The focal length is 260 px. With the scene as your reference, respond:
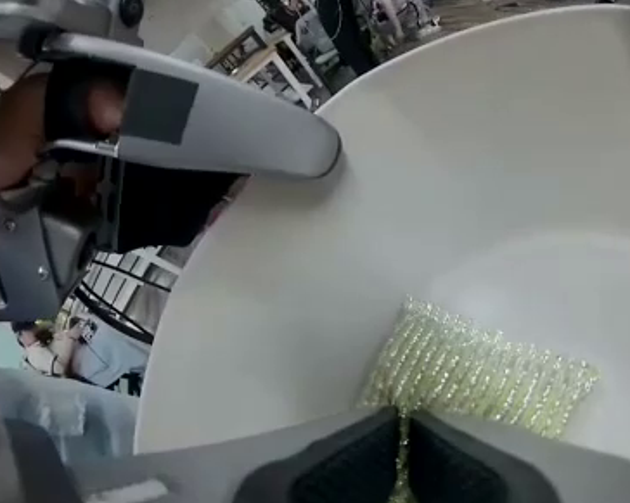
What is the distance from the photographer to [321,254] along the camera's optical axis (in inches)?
5.01

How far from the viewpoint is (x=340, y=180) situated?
12.2cm

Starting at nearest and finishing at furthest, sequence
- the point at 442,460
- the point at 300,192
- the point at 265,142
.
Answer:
the point at 442,460, the point at 265,142, the point at 300,192

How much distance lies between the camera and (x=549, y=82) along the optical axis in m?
0.074

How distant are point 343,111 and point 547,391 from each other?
0.160 metres

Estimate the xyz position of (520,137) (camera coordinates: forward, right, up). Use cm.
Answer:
(9.2, 9.0, 5.7)

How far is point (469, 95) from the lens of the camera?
9.5cm

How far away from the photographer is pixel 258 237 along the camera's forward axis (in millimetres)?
120

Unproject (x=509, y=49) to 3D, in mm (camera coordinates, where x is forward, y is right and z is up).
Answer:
(77, 74, 91)

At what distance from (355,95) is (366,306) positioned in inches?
3.94

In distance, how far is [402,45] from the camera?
234.5 cm

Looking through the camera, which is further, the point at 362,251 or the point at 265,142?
the point at 362,251

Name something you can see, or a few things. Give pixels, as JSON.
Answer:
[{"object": "glittery yellow-green scrubbing cloth", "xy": [490, 374]}]

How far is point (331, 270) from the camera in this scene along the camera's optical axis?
0.420ft

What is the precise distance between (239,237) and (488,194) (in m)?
0.119

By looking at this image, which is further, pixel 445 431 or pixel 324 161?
pixel 324 161

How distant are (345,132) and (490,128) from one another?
6.7cm

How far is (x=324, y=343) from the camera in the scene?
0.413 ft
